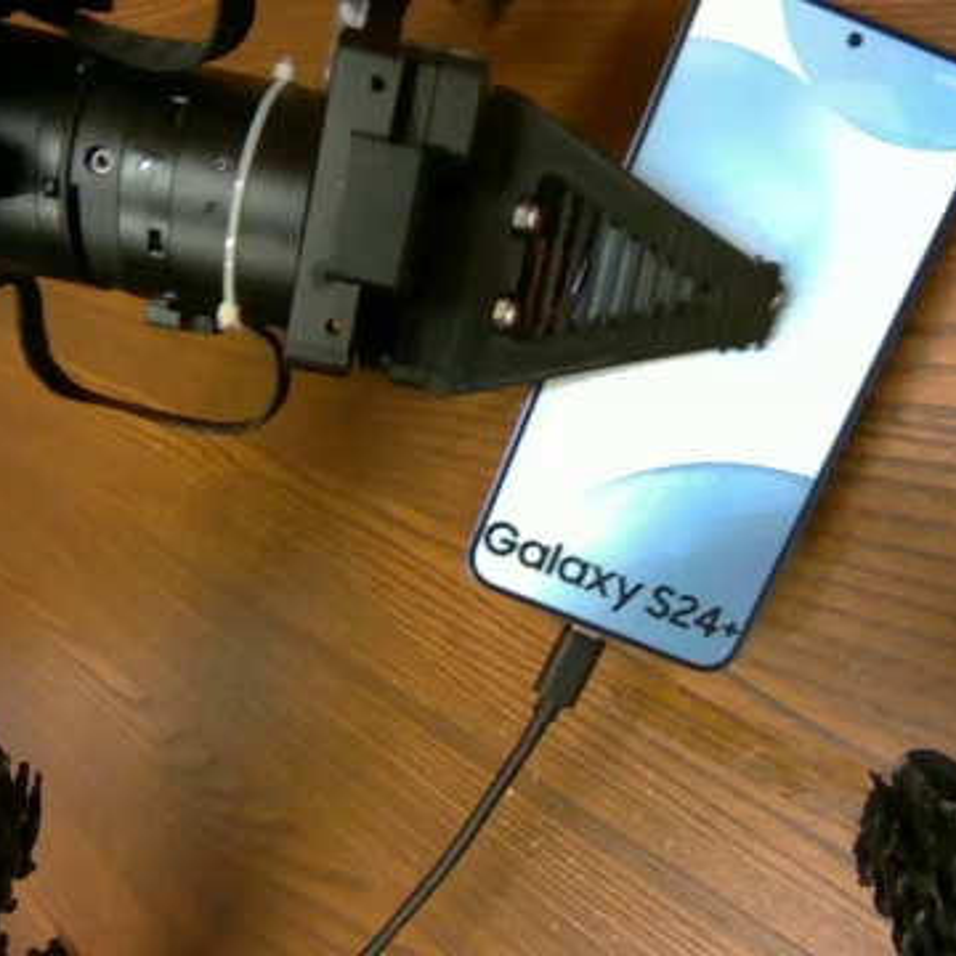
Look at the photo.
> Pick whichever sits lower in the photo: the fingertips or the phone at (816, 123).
The fingertips are lower in the photo.
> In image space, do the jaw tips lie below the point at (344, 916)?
No.
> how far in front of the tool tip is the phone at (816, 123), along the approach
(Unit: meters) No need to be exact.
Along where the gripper points, the separation between its tips and the phone at (816, 123) is 0.14 m.
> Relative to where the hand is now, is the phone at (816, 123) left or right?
Relative to my fingers, the phone at (816, 123) is on my right.
